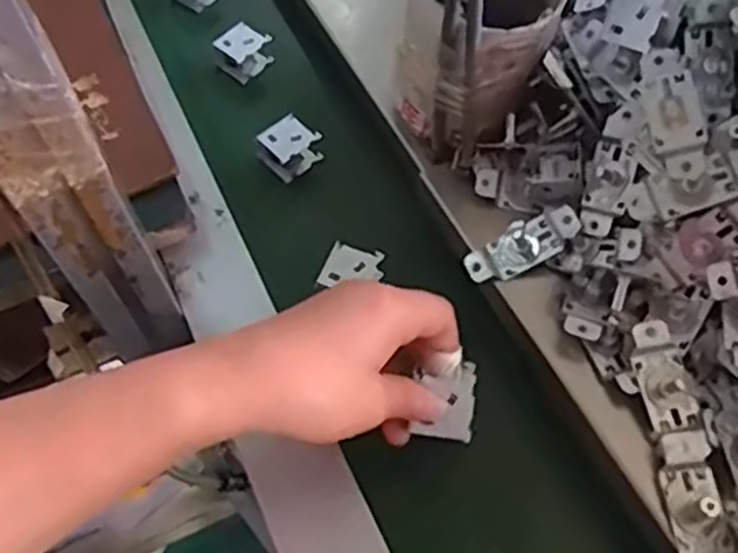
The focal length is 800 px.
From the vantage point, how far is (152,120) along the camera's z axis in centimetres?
50.4

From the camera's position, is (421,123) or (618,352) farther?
(421,123)

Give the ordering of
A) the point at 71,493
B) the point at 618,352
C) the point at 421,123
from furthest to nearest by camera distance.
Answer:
the point at 421,123 → the point at 618,352 → the point at 71,493

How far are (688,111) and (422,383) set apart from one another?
184mm

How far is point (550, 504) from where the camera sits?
1.515ft

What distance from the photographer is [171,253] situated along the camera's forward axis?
1.577ft

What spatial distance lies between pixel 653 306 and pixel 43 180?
29.5cm

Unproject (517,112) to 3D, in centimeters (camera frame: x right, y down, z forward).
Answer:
(8.6, -9.6, 45.7)

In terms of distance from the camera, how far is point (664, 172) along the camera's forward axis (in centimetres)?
39.1

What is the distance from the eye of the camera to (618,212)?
16.50 inches

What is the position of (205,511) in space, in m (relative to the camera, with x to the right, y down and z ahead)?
(-0.199, 0.282, 1.002)

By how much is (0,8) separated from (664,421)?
33.1 centimetres

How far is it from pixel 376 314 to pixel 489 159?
15.7 centimetres

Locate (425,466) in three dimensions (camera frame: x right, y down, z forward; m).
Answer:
(0.032, 0.106, 0.464)

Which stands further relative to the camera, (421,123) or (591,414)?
(421,123)

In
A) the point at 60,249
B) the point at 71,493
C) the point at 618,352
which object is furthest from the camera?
the point at 618,352

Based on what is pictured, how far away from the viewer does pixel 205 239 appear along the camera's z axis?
1.590 ft

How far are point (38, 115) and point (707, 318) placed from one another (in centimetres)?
32.0

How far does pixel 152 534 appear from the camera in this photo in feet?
3.26

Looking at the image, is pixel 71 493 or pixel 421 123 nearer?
pixel 71 493

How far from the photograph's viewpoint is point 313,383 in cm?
33.3

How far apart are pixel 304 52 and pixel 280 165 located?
0.12 m

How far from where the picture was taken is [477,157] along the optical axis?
0.46m
